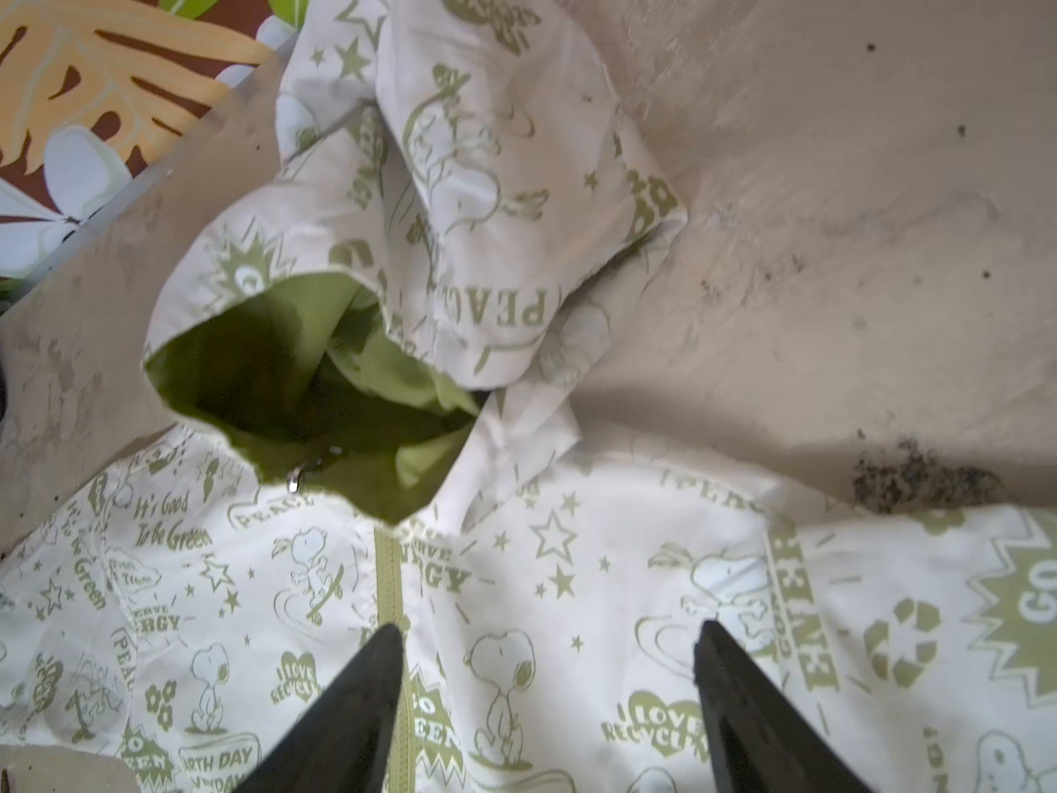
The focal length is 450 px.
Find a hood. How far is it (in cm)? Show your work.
Pixel: (387, 315)
Edges: (277, 175), (608, 346)
Size in the image = √((608 - 277)² + (346 - 175)²) = 373 px
Real size ≈ 13.7 cm
Depth = focal length × real size / size in the image = 450 × 13.7 / 373 = 16.5 cm
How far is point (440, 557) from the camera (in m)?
0.230
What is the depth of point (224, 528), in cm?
28.2
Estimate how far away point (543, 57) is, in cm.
18.3
